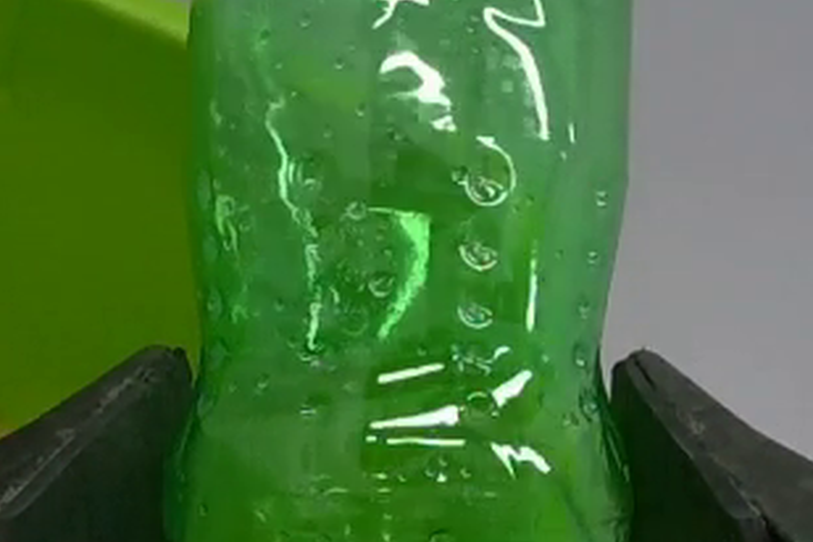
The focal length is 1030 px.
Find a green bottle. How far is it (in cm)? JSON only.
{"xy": [401, 82], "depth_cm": 11.5}
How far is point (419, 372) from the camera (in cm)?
11.5
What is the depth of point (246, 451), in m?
0.115
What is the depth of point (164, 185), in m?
0.342
